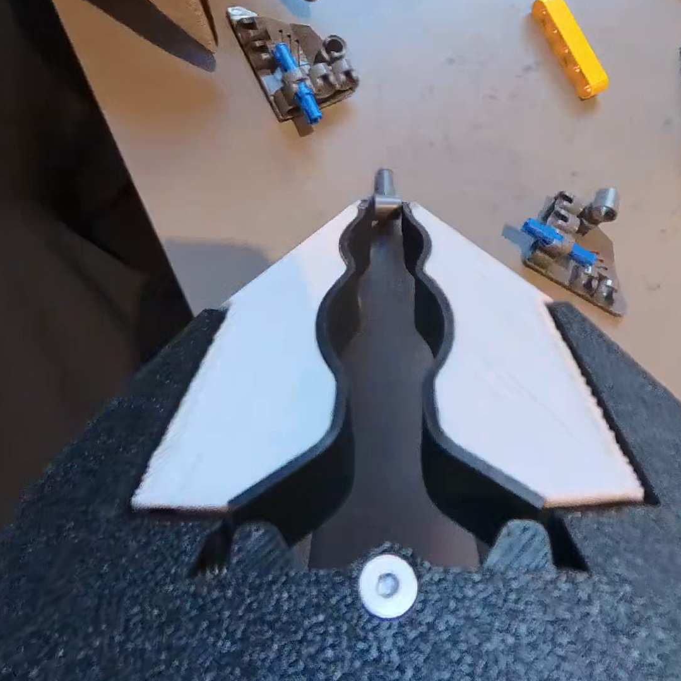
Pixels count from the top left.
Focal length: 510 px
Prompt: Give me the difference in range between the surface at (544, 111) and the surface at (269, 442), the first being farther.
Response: approx. 0.085 meters

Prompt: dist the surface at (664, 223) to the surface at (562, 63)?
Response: approx. 0.068 meters

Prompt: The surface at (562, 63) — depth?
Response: approx. 0.160 meters

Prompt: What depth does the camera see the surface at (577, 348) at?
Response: approx. 0.084 meters

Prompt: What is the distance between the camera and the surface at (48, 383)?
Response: approx. 0.218 meters

